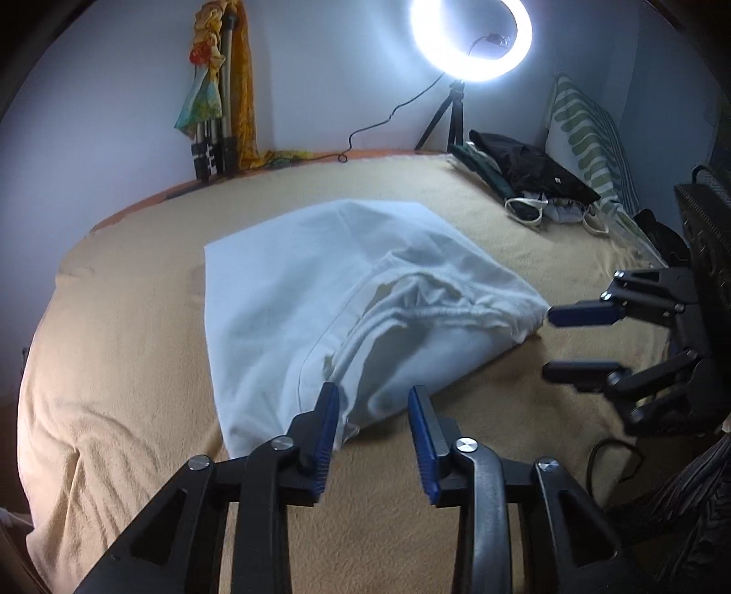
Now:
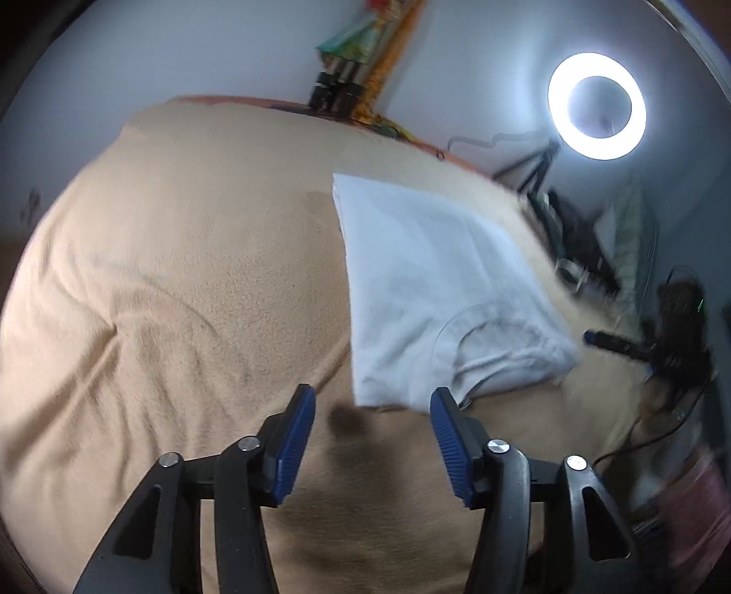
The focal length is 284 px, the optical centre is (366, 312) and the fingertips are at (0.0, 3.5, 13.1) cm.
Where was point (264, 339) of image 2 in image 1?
[163, 429]
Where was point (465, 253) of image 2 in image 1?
[340, 249]
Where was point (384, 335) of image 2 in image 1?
[243, 383]
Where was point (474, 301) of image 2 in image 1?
[348, 297]
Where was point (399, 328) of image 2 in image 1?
[259, 369]
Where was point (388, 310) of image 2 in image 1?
[245, 355]
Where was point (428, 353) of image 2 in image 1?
[293, 383]
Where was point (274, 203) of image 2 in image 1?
[162, 298]
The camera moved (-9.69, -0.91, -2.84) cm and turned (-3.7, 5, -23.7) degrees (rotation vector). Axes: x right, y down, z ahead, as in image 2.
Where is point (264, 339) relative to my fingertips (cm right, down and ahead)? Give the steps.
Same point in image 1: (163, 429)
Lens distortion: too large to triangulate
Depth by eye ≈ 14.9 cm
Right of the camera ≈ -5.6 cm
Down from the camera ≈ 1.5 cm
Offset = (right, down, depth) − fingertips = (-5.6, 1.5, 14.9) − (0.0, 3.5, 13.1) = (-5.6, -2.0, 1.8) cm
Is that point where the fingertips would close? no
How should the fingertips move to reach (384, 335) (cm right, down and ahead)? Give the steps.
Same point in image 1: (243, 383)
Lens distortion: small
Without the rotation = (243, 383) rotated by (3.7, -5, 23.7) degrees = (199, 305)
Shift in x = 199 − 384 = -185 px
Pixels from centre = 199 − 366 = -167 px
Depth = (focal length × move right − pixels from centre × move ahead) ÷ shift = (284 × (-9.69) − (-167) × (-2.84)) ÷ (-185) = (-2751.96 − 474.28) ÷ (-185) = -3226.24 ÷ (-185) = 17.4 cm
Right of the camera = (x − centre x) × depth ÷ focal length = (384 − 366) × 17.4 ÷ 284 = 1.1 cm
Down from the camera = (y − centre y) × depth ÷ focal length = (335 − 312) × 17.4 ÷ 284 = 1.4 cm
Offset = (right, down, depth) − fingertips = (1.1, 1.4, 17.4) − (0.0, 3.5, 13.1) = (1.1, -2.1, 4.3) cm
Is that point where the fingertips would close? no
